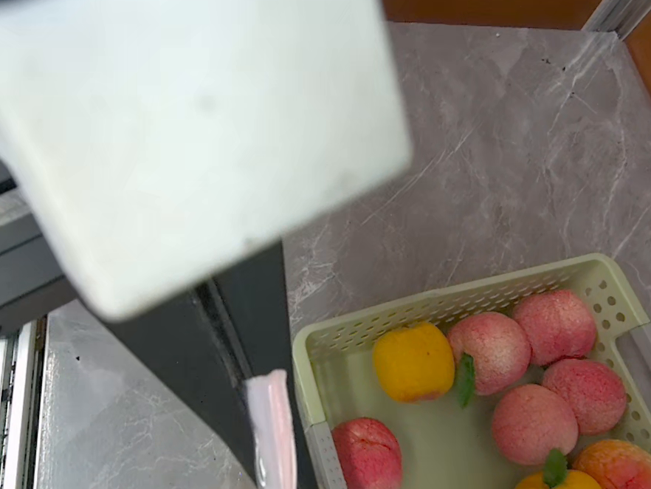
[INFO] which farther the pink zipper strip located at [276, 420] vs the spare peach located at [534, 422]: The spare peach
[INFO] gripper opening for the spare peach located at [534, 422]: 62 millimetres
